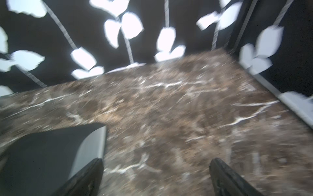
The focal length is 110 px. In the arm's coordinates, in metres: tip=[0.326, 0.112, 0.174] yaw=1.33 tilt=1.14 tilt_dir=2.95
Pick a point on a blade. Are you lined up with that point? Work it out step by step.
Blade: pixel (91, 147)
Going straight down, the gripper lands at: (163, 180)
Offset right in the picture ~ -0.176 m
Offset up in the picture ~ 0.062 m
Picture right, in the arm's axes = (cos(yaw), sin(yaw)) = (cos(1.33), sin(1.33)) = (0.238, 0.971)
Picture up, in the arm's axes = (-sin(yaw), cos(yaw)) = (-0.971, 0.238)
Move = offset right * picture right + offset up * picture up = -0.176 * (0.238, 0.971) + 0.062 * (-0.971, 0.238) = (-0.102, -0.156) m
Goal = tip + move = (0.326, 0.112) + (-0.102, -0.156) = (0.224, -0.044) m
Distance to move = sqrt((-0.102)**2 + (-0.156)**2) = 0.186 m
Lined up (within 0.02 m)? 0.186 >= 0.02, so no
